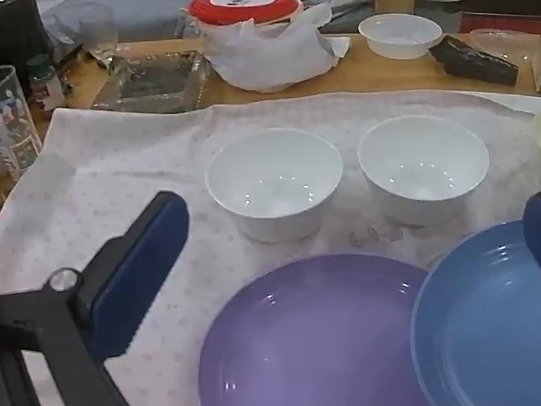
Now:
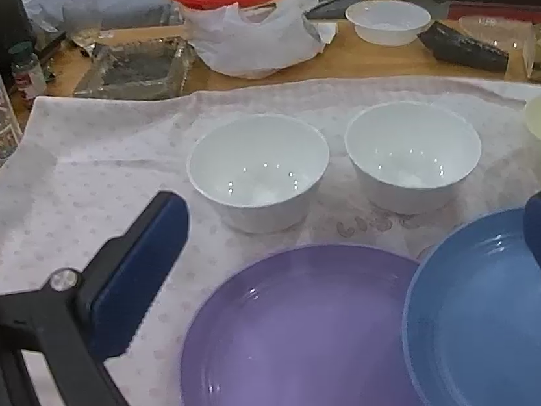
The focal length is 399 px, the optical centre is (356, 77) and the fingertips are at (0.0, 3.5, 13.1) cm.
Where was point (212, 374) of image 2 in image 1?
[229, 376]
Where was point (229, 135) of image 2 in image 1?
[246, 148]
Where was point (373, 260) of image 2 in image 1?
[384, 268]
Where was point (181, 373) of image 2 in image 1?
[199, 375]
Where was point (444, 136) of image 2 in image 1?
[454, 149]
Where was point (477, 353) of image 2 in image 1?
[482, 356]
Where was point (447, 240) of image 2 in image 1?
[455, 249]
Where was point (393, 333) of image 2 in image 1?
[402, 338]
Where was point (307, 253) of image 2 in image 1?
[321, 261]
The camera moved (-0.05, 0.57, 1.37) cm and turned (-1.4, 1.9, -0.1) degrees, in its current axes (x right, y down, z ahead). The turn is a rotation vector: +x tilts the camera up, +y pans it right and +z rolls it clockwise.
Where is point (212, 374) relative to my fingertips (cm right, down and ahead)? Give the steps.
Same point in image 1: (229, 376)
Lens distortion: too large to triangulate
Depth by eye ~ 19.0 cm
Right of the camera ~ -9.2 cm
Down from the camera ~ 19.0 cm
From the fingertips = (right, down, depth) - fingertips = (-9.2, 19.0, 19.0) - (0.0, 3.5, 13.1) = (-9.2, 15.5, 5.9) cm
Would closing now pinch that exact spot? no
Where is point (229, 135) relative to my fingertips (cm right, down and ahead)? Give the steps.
Same point in image 1: (246, 148)
Lens distortion: small
Corrected for the turn = (246, 148) rotated by (1.4, -1.9, 0.1) degrees = (232, 138)
Shift in x = 232 - 229 = 3 px, too small to triangulate
Depth by eye ~ 34.8 cm
Right of the camera ~ -11.6 cm
Down from the camera ~ 5.3 cm
From the fingertips = (right, down, depth) - fingertips = (-11.6, 5.3, 34.8) - (0.0, 3.5, 13.1) = (-11.6, 1.8, 21.7) cm
Would closing now pinch that exact spot? no
